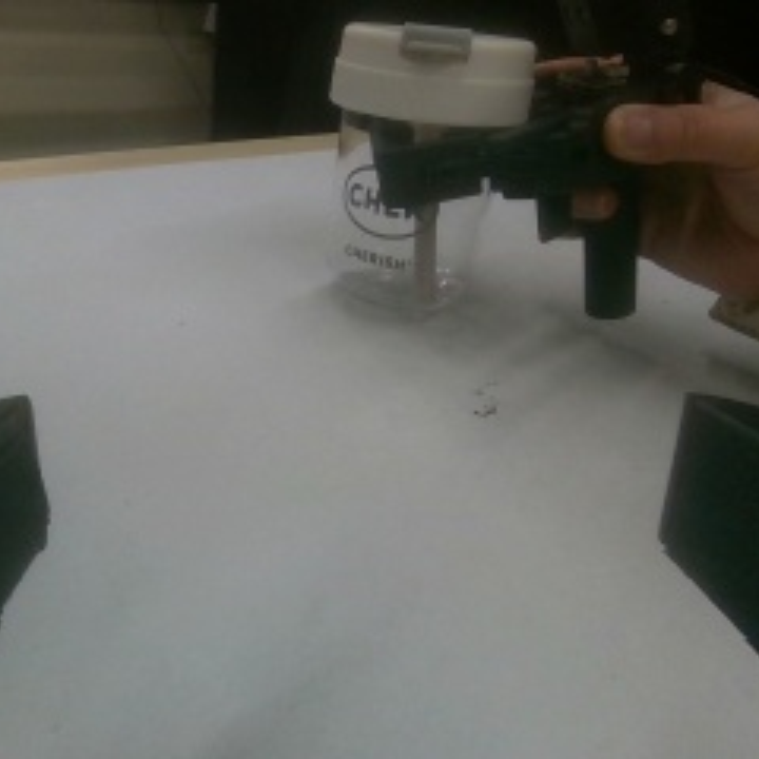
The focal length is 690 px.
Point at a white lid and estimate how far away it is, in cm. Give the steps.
Pixel: (425, 74)
Edge pixels: (337, 65), (532, 85)
Size in the image = sqrt((532 - 337)^2 + (85 - 65)^2) = 196 px
Physical size ≈ 7.7 cm
Depth = focal length * physical size / size in the image = 690 * 7.7 / 196 = 27.1 cm
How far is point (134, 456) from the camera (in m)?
0.220
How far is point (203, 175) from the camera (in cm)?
47.6
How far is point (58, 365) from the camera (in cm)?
25.9
